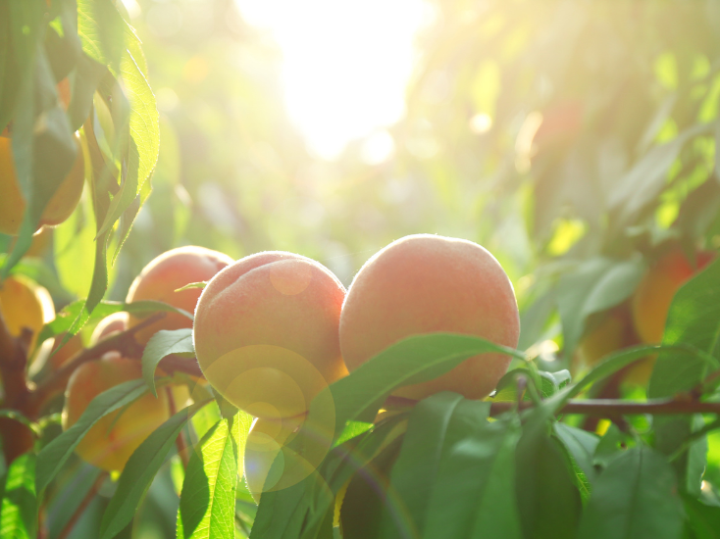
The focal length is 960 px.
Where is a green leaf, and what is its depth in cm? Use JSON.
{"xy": [131, 496], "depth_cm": 40.4}
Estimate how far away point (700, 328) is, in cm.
37.3
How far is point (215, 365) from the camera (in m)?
0.415
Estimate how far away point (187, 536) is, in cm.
43.3
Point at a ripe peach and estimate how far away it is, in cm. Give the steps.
Location: (432, 307)
Edges: (349, 289), (518, 327)
Apparent size = √((518 - 349)² + (327 - 289)²) = 173 px
Physical size ≈ 7.2 cm
Depth = focal length · physical size / apparent size = 960 · 7.2 / 173 = 40.0 cm
